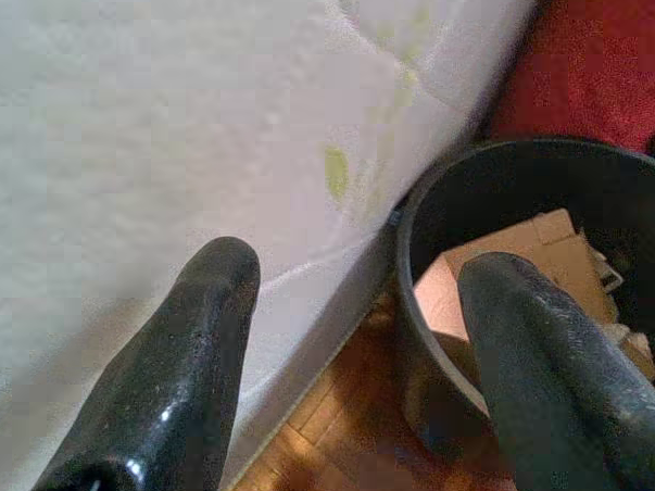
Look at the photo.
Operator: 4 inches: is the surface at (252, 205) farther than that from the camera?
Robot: yes
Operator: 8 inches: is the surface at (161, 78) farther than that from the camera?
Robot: no
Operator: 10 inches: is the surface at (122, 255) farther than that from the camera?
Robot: no
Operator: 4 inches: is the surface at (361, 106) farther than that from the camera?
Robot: yes
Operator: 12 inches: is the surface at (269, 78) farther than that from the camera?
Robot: no
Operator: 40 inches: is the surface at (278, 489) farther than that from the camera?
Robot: no
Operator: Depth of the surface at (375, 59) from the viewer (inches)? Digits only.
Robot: 6.7
